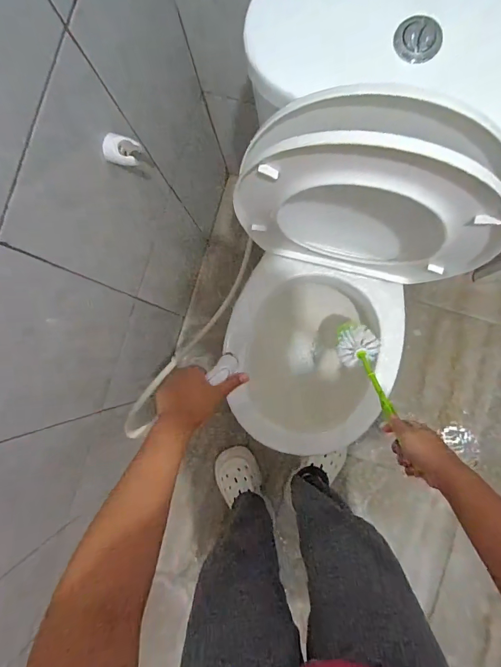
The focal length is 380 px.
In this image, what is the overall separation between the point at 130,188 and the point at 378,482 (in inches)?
40.14

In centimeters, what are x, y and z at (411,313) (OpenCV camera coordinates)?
(48.3, -5.9, 112.5)

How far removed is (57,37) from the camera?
1.316 feet

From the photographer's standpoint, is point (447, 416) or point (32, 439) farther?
point (447, 416)

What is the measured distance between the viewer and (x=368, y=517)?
1.104 meters

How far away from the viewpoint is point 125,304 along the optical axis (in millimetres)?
765

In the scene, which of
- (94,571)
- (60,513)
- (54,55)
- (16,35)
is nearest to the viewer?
(94,571)

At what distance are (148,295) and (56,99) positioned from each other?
45.1 centimetres

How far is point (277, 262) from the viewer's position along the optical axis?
77.0 centimetres

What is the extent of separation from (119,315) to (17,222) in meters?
0.340

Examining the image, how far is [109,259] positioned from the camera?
0.656m

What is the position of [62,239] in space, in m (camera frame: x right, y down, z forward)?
(-0.262, -0.130, 0.523)

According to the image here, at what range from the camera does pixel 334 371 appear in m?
0.892

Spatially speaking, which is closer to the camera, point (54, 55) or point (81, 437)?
point (54, 55)

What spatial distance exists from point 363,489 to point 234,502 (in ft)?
1.257

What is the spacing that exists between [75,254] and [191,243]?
448 mm

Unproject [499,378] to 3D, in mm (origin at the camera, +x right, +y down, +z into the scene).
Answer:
(741, 134, 1116)

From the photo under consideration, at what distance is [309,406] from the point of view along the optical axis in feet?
2.793

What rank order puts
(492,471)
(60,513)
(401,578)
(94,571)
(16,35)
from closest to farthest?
(94,571)
(16,35)
(401,578)
(60,513)
(492,471)

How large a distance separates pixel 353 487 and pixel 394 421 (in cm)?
65.9

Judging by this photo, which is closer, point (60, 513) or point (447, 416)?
point (60, 513)

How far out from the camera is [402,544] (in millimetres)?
1102

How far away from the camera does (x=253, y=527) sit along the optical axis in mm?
1009
